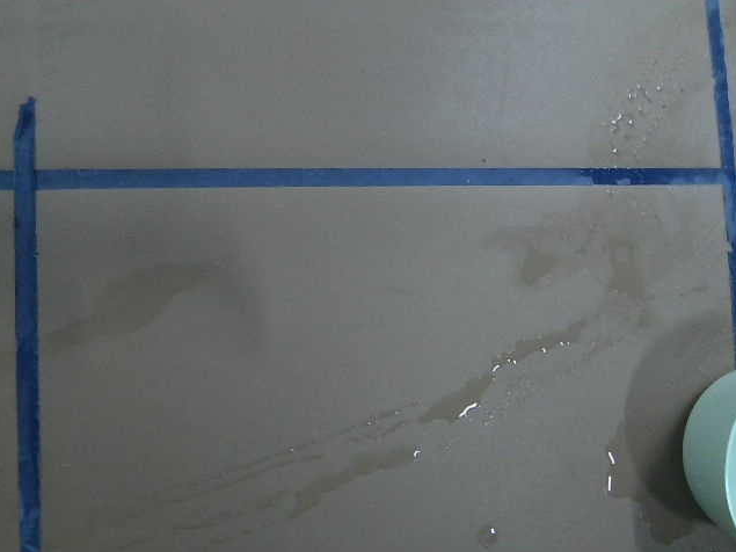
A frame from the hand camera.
Camera-to-spot at pixel (595,136) range (centimeters)? Answer: 31.7
what is distance of the spot at pixel (384,522) to the camera
Give it in centimeters. Answer: 28.5
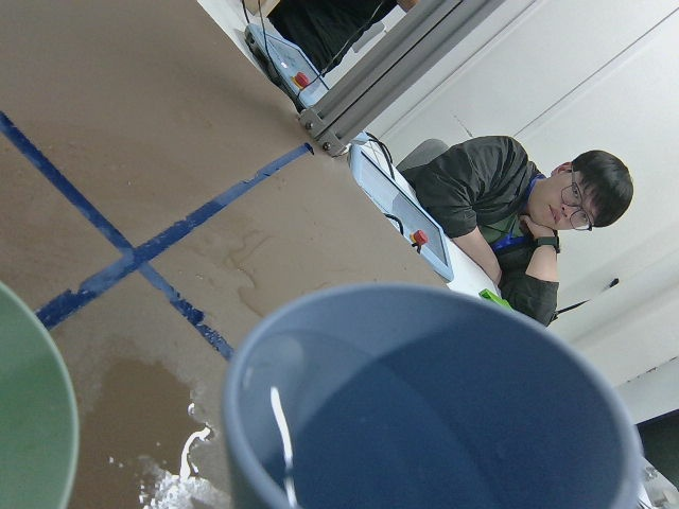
Camera-to-spot at pixel (427,321) range (centimeters)? Answer: 17.4
what is distance of the spot at pixel (547,208) to the camera
Give it in centimeters. Answer: 132.2
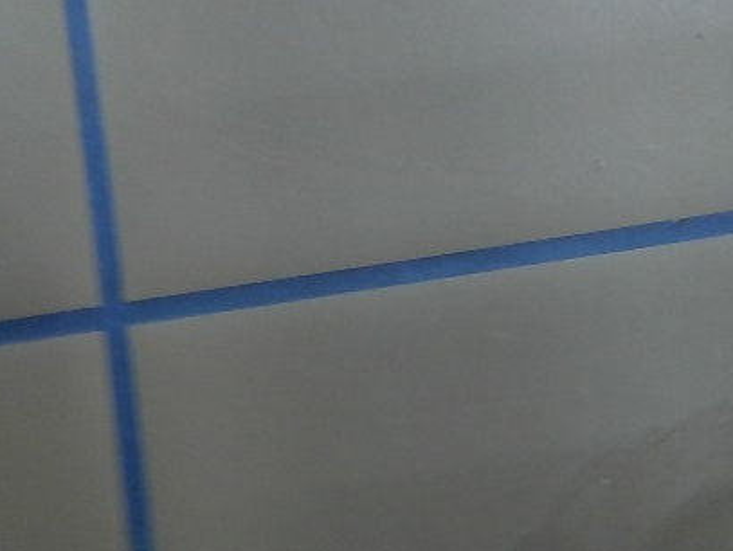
Camera-to-spot at pixel (488,317) range (centimeters)? Answer: 34.8
what is distance of the spot at pixel (180,445) to the camera
Give it in centimeters. Answer: 34.0
